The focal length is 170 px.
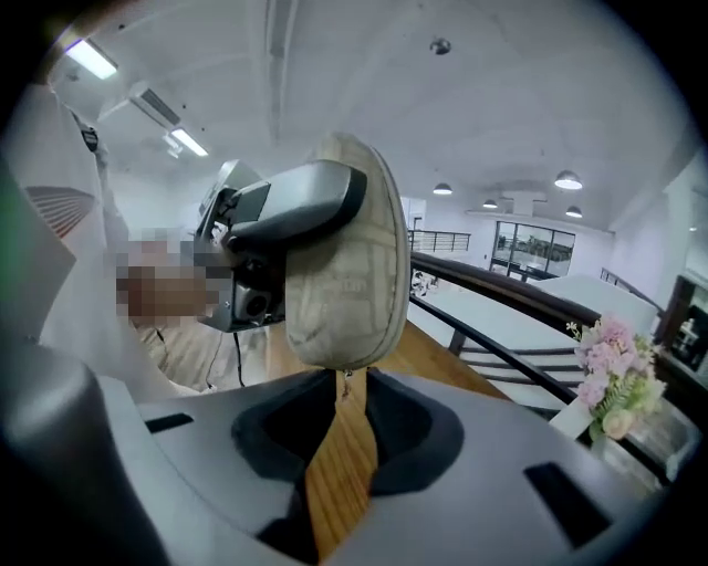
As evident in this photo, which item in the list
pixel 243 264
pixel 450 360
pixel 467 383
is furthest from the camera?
pixel 450 360

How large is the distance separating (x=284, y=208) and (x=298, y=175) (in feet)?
0.06

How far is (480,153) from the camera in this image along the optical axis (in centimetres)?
271.1

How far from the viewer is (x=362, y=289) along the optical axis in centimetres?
8.1

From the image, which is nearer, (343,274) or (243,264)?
(343,274)

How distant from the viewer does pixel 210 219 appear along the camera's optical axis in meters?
0.11

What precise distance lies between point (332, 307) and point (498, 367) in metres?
2.29

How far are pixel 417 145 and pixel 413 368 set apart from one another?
14.908 ft

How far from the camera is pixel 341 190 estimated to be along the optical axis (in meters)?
0.07

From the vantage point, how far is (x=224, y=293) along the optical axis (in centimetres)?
12.4

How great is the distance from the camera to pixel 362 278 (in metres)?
0.08

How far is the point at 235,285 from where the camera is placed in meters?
0.12

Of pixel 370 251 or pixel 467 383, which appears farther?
pixel 467 383

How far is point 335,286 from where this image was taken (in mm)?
83

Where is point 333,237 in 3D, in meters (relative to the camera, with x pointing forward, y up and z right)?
(0.083, 0.025, -0.010)

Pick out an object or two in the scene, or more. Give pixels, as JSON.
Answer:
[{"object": "long strip lamp", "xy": [90, 59]}]

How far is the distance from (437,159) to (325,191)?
16.703 feet

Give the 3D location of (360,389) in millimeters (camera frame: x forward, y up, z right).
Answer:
(417, -283, 18)
